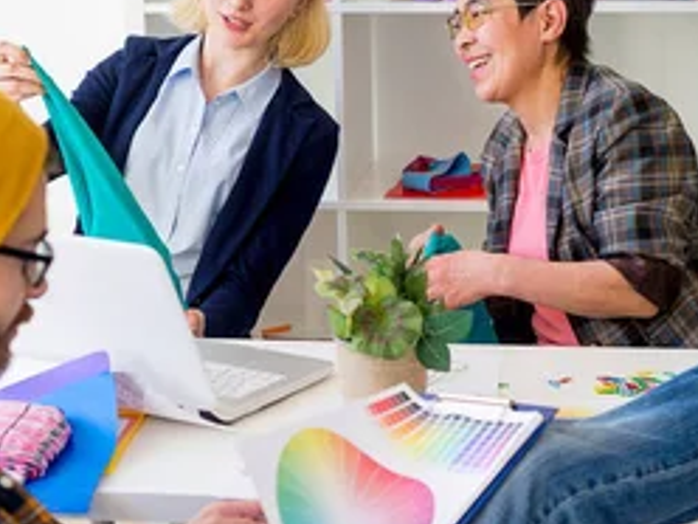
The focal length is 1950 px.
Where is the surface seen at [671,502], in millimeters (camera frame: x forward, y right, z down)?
(2042, 340, 254)

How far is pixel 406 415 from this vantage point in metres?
2.20

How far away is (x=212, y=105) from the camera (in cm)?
340

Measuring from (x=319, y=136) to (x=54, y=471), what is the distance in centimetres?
132

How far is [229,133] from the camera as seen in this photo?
11.1 ft

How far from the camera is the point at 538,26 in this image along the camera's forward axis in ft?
10.3

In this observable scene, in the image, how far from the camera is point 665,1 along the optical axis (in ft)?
11.9

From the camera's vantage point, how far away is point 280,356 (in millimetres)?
2625

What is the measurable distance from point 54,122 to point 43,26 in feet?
3.86

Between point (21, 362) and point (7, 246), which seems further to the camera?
point (21, 362)

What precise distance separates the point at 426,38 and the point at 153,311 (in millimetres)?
1932

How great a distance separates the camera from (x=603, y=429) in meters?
2.14

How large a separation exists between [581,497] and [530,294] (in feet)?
3.23

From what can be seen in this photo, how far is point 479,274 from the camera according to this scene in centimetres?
296

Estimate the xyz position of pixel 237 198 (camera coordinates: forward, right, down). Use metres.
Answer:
(3.33, -0.19, -0.11)

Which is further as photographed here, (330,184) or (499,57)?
(330,184)

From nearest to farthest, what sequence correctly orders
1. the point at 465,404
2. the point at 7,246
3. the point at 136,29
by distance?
the point at 7,246, the point at 465,404, the point at 136,29

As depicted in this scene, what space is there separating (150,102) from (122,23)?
76 cm

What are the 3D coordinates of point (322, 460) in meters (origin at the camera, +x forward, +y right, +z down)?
(2.03, -0.03, 0.21)

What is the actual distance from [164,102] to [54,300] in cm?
115

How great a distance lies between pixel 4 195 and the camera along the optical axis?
1.50m

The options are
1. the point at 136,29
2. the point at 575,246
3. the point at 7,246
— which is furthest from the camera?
the point at 136,29

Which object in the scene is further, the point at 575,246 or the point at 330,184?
the point at 330,184
